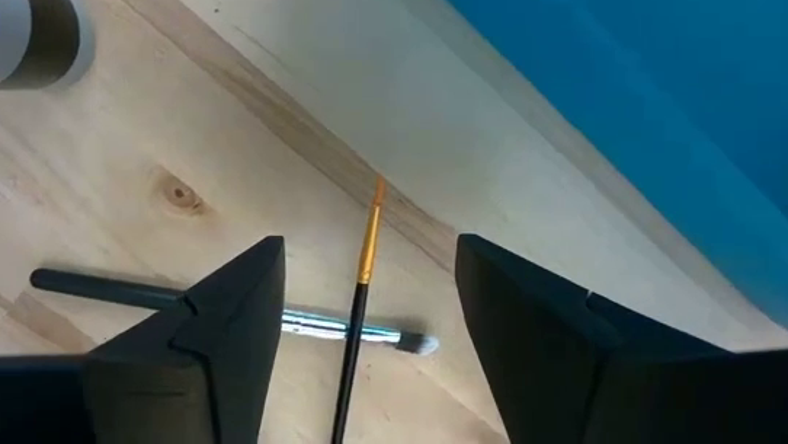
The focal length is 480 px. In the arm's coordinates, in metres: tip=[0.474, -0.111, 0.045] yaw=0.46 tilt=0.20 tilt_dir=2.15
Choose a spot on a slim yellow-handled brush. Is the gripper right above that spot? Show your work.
Slim yellow-handled brush: at (370, 248)
Spot straight below the gripper: (371, 211)
Error right in the image: about 0.000 m
Error up in the image: about -0.013 m
Image right, in the arm's axes = (cos(yaw), sin(yaw)) = (cos(0.46), sin(0.46)) = (0.896, 0.444)
Image up, in the arm's axes = (-sin(yaw), cos(yaw)) = (-0.444, 0.896)
Move = error right * image right + error up * image up = 0.000 * (0.896, 0.444) + (-0.013) * (-0.444, 0.896) = (0.006, -0.012) m
Target = tip + move = (0.474, -0.111) + (0.006, -0.012) = (0.480, -0.123) m
Distance to move = sqrt(0.006^2 + (-0.012)^2) = 0.013 m
Lined up (within 0.02 m)? 0.013 < 0.02, so yes
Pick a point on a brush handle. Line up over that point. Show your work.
Brush handle: at (356, 322)
Spot straight below the gripper: (371, 211)
Error right in the image: about -0.004 m
Error up in the image: about -0.039 m
Image right, in the arm's axes = (cos(yaw), sin(yaw)) = (cos(0.46), sin(0.46)) = (0.896, 0.444)
Image up, in the arm's axes = (-sin(yaw), cos(yaw)) = (-0.444, 0.896)
Move = error right * image right + error up * image up = -0.004 * (0.896, 0.444) + (-0.039) * (-0.444, 0.896) = (0.014, -0.037) m
Target = tip + move = (0.474, -0.111) + (0.014, -0.037) = (0.488, -0.148) m
Distance to move = sqrt(0.014^2 + (-0.037)^2) = 0.040 m
Lined up already (within 0.02 m)? 0.040 >= 0.02, so no
